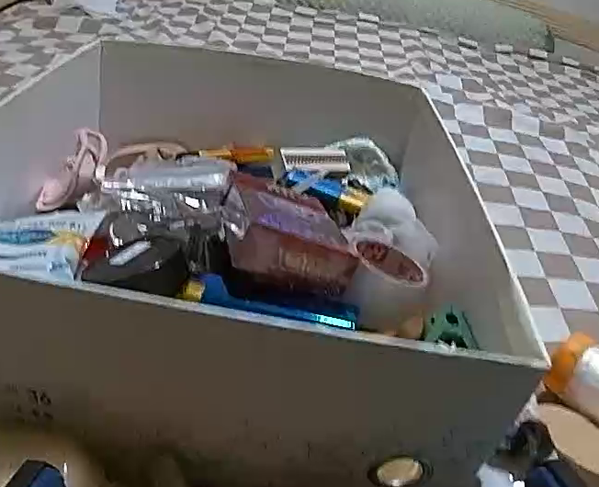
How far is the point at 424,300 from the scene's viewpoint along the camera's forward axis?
0.271 meters

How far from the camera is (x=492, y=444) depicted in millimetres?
199

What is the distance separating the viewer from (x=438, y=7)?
1.080 m

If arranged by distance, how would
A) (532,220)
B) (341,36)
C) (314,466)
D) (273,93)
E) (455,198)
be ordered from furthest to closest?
(341,36)
(532,220)
(273,93)
(455,198)
(314,466)

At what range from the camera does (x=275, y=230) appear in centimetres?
24.7

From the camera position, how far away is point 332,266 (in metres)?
0.251

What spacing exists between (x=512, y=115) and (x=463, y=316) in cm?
52.3

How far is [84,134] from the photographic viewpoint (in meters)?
0.409

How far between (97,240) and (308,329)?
0.162 meters

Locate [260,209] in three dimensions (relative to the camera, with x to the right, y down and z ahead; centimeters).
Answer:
(-1.8, -1.6, 26.5)

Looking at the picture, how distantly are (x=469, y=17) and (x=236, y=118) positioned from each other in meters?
0.836

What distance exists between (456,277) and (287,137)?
225 millimetres

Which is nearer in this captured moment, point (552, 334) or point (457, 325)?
point (457, 325)

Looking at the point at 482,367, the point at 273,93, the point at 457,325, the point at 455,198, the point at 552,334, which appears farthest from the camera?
the point at 273,93

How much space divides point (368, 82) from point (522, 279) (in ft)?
0.640

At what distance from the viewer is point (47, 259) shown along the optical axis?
9.48 inches

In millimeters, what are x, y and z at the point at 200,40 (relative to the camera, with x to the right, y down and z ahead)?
(-143, -302, 790)

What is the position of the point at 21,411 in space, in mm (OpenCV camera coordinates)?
(-111, 65, 199)

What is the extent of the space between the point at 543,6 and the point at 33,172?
1230 millimetres

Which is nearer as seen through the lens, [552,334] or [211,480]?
[211,480]

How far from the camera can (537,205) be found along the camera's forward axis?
530 millimetres

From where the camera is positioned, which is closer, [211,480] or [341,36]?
[211,480]

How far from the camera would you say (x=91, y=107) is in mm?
428
